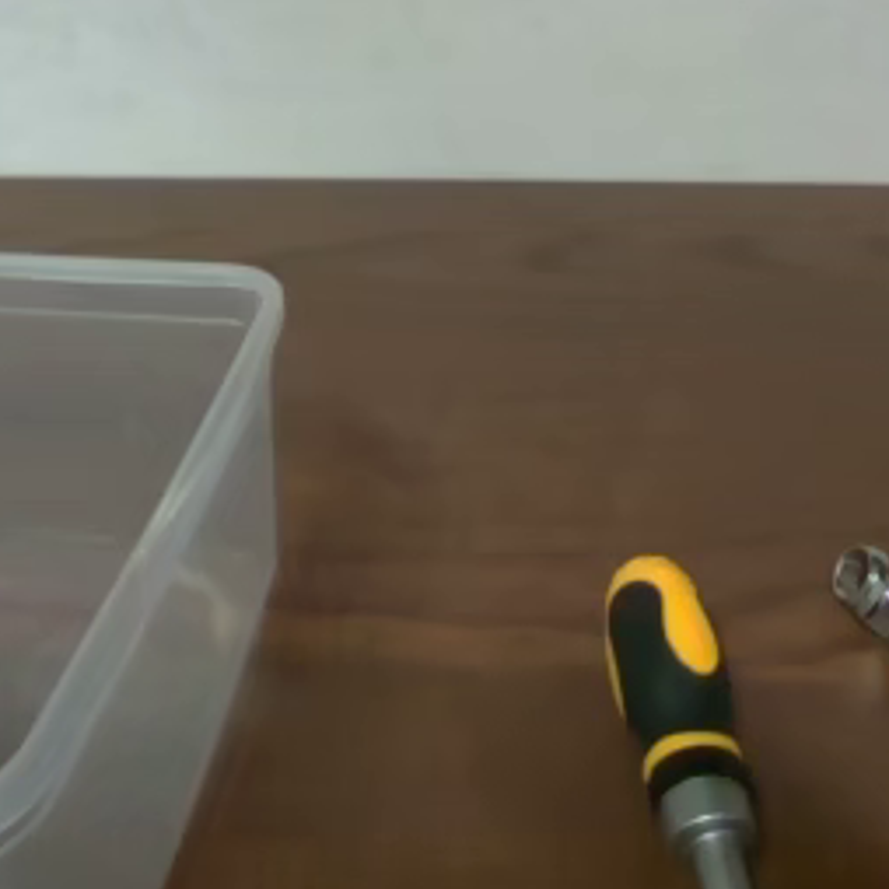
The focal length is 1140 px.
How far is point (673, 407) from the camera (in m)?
0.429
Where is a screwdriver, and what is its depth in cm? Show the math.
Pixel: (663, 645)
Endpoints: (644, 778), (738, 752)
Apparent size = √((738 - 644)² + (778 - 752)²) = 98 px
Actual size ≈ 2.3 cm
Depth = focal length · actual size / apparent size = 1140 · 2.3 / 98 = 26.8 cm
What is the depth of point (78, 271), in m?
0.291
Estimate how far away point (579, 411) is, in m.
0.430
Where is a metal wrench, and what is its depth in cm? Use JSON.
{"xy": [866, 586], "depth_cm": 33.9}
